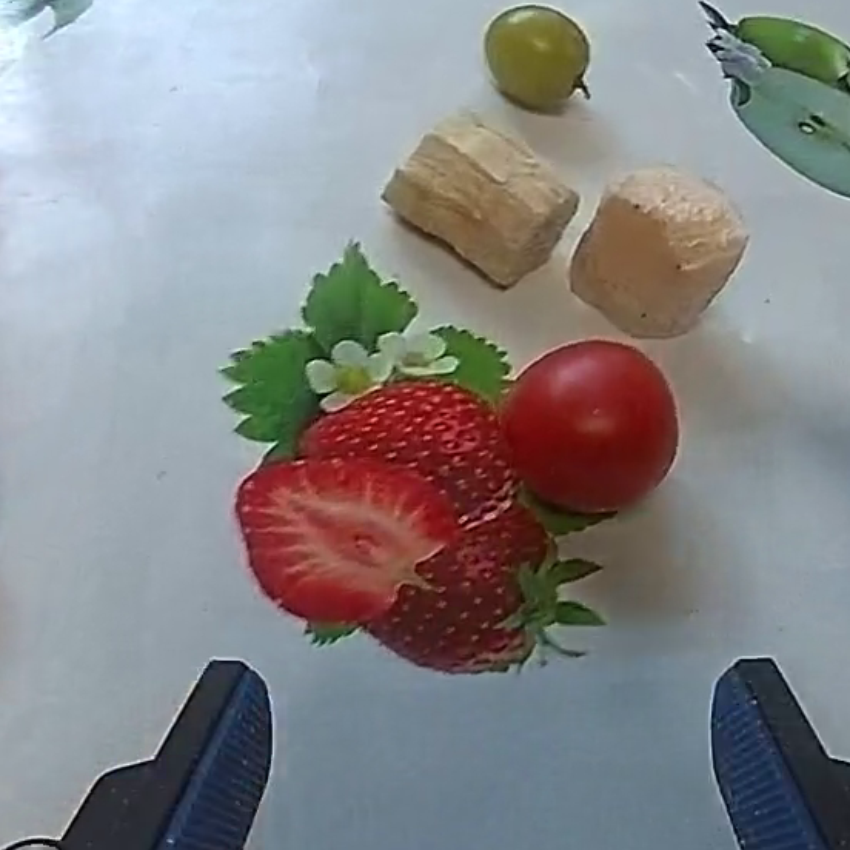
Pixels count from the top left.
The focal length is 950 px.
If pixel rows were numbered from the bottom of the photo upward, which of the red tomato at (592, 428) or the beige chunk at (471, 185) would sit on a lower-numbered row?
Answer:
the red tomato
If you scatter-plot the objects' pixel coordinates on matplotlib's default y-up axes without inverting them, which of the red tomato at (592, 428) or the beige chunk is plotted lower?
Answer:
the beige chunk
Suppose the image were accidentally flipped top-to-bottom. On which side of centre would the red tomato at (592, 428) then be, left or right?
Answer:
right
